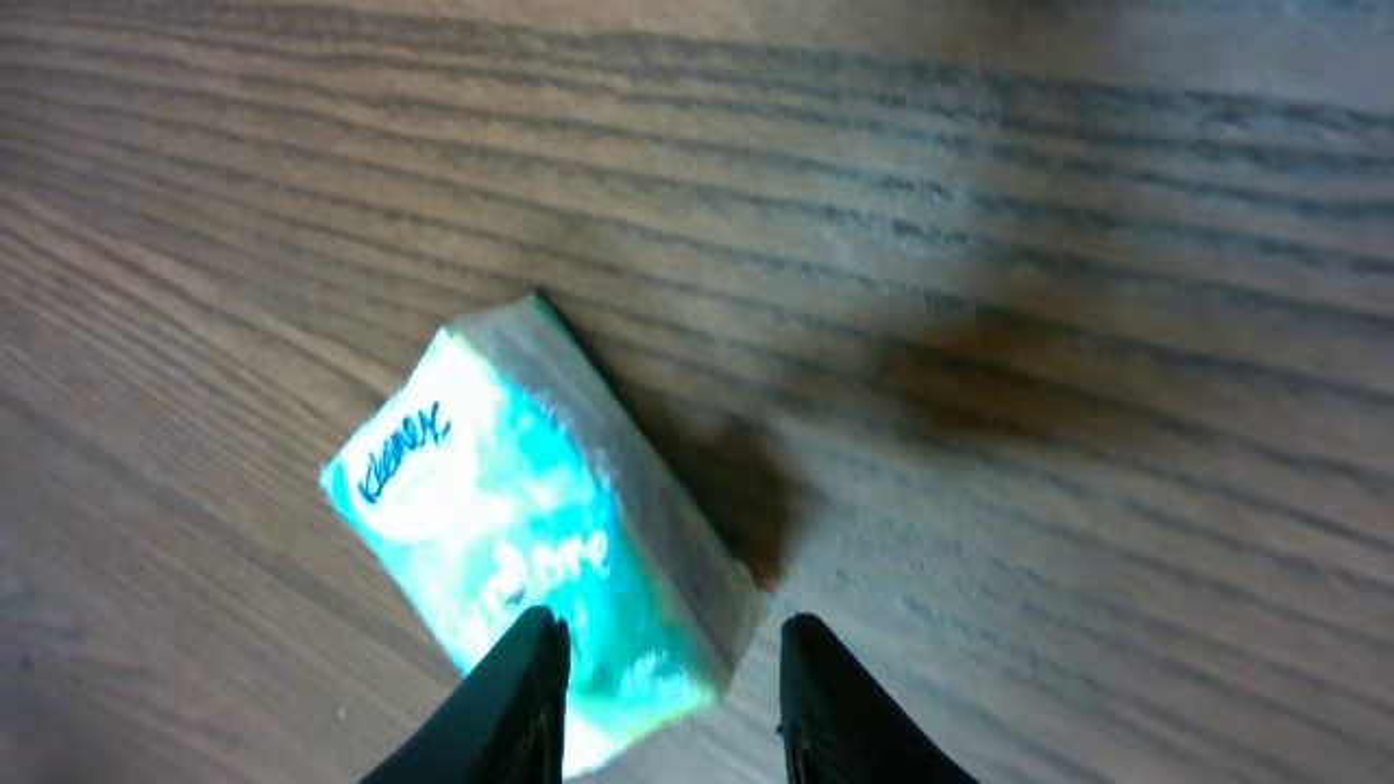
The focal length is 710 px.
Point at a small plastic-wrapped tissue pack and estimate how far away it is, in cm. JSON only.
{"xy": [502, 486], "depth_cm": 11.0}
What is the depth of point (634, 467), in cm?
12.1
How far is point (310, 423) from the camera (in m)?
0.17
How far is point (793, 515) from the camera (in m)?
0.13
